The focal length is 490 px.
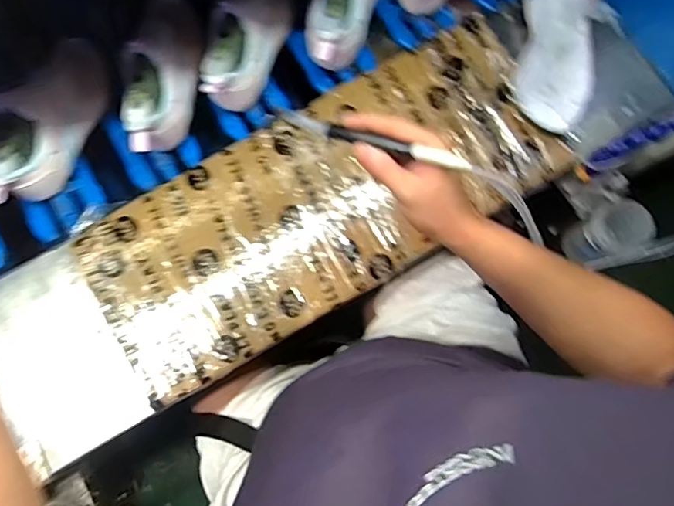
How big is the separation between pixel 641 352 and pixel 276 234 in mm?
392

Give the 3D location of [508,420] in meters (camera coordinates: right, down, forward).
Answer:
(0.093, 0.091, 0.268)

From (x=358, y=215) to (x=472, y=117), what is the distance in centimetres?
20.3

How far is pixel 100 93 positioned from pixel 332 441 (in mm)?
554

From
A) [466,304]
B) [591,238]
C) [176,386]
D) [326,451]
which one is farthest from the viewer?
[591,238]

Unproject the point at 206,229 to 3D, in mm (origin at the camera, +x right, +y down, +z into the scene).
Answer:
(-158, -29, 592)

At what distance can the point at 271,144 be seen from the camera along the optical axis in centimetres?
61.8

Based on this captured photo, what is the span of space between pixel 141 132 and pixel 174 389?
0.303 metres

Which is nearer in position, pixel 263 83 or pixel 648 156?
pixel 263 83

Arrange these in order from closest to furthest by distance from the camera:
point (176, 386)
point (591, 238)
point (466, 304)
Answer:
point (176, 386) → point (466, 304) → point (591, 238)

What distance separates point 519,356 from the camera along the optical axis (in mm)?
638

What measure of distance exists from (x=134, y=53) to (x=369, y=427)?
50.7 cm

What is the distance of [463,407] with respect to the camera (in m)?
0.285

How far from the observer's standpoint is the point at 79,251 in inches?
22.83

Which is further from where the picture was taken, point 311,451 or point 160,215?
point 160,215

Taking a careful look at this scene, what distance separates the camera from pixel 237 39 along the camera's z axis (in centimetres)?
60.9

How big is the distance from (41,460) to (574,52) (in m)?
0.818

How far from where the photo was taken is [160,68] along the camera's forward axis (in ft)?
1.942

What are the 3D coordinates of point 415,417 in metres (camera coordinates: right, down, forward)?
(0.046, 0.097, 0.290)

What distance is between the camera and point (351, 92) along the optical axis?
63.8 centimetres

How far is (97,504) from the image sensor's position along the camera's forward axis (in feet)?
1.936

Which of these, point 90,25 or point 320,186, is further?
point 90,25

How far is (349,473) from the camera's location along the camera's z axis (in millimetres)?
271
